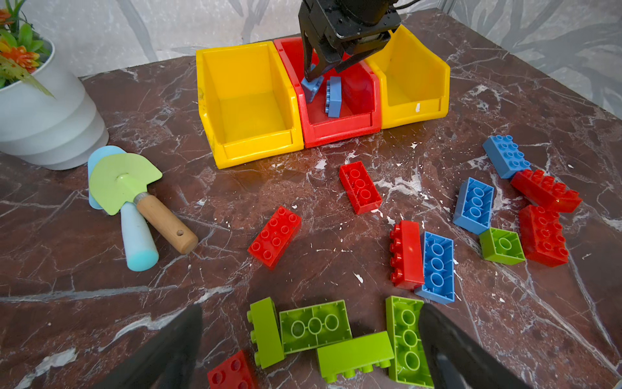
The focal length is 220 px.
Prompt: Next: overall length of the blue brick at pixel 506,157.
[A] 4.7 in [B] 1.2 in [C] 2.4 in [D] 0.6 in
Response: C

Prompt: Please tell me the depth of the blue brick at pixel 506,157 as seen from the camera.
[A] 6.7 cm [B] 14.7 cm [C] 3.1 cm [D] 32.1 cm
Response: D

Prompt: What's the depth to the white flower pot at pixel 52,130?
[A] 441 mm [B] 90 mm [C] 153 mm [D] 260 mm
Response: D

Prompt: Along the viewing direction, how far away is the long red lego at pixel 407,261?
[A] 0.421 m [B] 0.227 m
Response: B

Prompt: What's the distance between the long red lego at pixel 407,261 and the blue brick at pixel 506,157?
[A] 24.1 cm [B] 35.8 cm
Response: A

